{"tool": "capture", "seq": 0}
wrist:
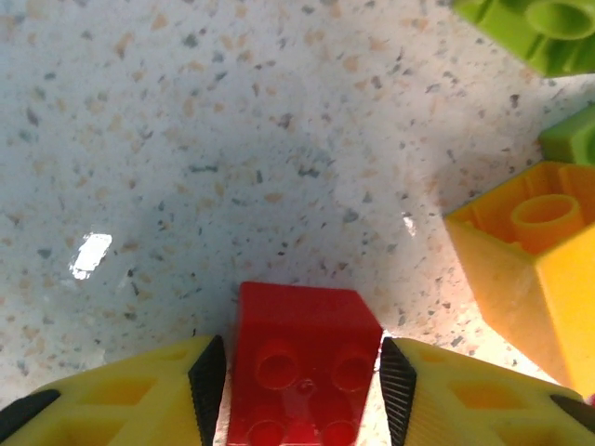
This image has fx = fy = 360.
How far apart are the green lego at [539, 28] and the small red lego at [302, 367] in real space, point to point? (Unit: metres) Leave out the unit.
0.088

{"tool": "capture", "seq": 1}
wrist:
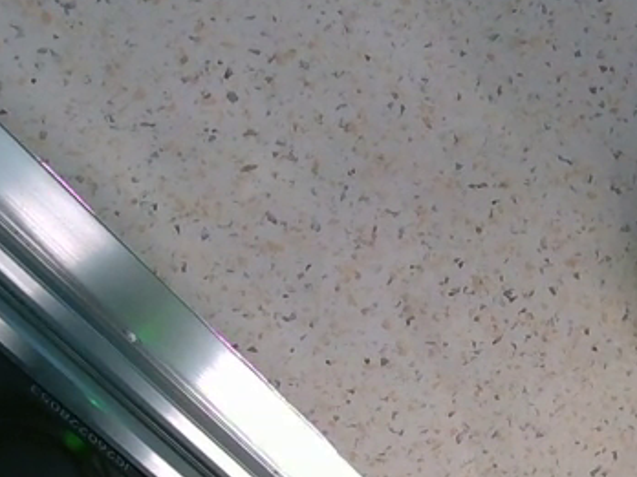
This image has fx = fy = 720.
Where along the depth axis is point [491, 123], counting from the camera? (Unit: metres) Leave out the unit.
0.253

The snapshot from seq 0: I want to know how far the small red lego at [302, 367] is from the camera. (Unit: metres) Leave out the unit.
0.082

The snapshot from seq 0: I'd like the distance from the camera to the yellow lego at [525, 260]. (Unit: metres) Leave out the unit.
0.069

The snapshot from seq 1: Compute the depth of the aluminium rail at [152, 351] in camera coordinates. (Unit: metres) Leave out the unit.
0.247

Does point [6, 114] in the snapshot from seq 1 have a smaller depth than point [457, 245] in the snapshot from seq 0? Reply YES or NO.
NO

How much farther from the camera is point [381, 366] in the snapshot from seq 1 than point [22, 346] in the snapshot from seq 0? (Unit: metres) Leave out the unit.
0.171

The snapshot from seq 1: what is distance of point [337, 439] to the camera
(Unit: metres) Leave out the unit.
0.258

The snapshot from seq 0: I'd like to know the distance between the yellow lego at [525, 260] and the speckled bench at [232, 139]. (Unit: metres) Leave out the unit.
0.065

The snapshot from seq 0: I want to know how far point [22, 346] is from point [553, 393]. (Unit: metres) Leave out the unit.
0.113

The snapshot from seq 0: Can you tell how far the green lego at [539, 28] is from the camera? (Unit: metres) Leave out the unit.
0.074

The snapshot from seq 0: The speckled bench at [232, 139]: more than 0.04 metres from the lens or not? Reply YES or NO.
YES

